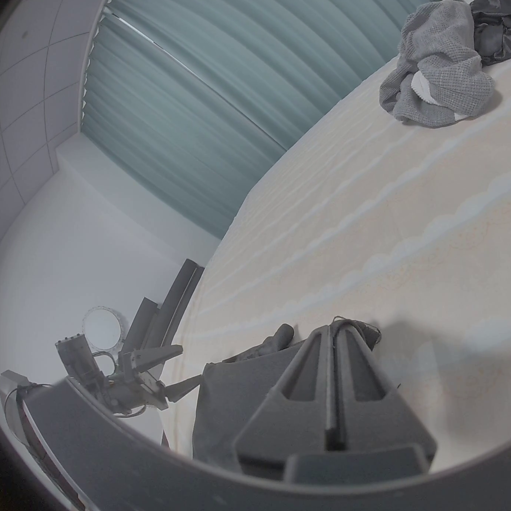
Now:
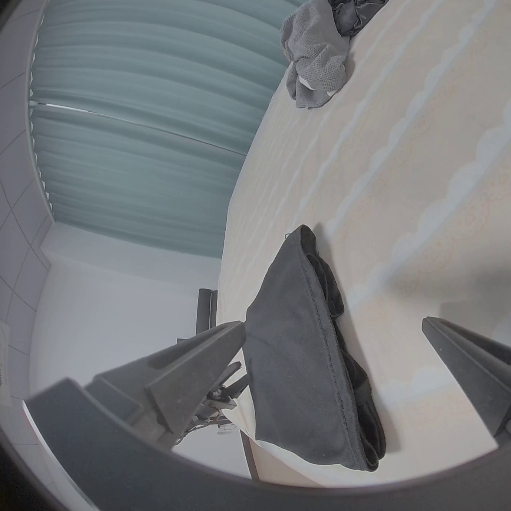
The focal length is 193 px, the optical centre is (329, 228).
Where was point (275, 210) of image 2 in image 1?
[311, 239]
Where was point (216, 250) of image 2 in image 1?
[218, 230]
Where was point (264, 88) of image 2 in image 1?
[332, 91]
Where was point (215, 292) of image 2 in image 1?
[200, 270]
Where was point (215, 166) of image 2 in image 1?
[252, 148]
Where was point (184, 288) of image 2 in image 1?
[172, 254]
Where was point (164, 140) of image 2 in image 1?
[213, 102]
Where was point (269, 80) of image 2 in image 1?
[340, 86]
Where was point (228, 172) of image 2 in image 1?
[262, 160]
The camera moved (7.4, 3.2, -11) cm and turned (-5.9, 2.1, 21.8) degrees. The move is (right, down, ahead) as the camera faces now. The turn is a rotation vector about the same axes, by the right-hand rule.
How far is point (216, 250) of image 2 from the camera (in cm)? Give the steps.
Match in image 1: (218, 230)
Lens distortion: too large to triangulate
Depth by eye ≈ 233.5 cm
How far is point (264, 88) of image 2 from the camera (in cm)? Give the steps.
Match in image 1: (332, 91)
Lens distortion: too large to triangulate
Depth by eye ≈ 115.9 cm
